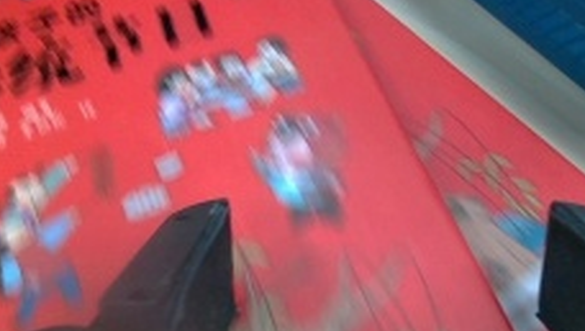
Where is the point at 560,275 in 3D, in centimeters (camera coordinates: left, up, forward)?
(-4.2, -1.7, 8.3)

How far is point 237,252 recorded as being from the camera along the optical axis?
0.098 meters

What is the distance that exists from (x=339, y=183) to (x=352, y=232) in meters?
0.011

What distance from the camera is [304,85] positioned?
0.126 meters

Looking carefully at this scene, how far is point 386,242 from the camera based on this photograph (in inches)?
3.76

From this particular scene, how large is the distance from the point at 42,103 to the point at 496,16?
0.144 meters

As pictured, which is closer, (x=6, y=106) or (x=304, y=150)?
(x=304, y=150)

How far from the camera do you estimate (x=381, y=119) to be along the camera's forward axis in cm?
11.5

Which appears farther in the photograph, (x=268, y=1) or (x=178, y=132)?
(x=268, y=1)

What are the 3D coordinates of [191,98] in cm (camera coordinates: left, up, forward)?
(2.3, 1.5, 12.9)

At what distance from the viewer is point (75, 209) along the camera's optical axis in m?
0.110

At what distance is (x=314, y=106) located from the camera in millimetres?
121

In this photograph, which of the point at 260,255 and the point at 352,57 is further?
the point at 352,57

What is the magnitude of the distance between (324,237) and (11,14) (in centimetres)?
12.1

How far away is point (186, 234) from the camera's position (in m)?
0.083

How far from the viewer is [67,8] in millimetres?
164

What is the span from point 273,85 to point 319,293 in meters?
0.054

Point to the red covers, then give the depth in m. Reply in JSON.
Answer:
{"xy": [26, 62], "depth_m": 0.148}
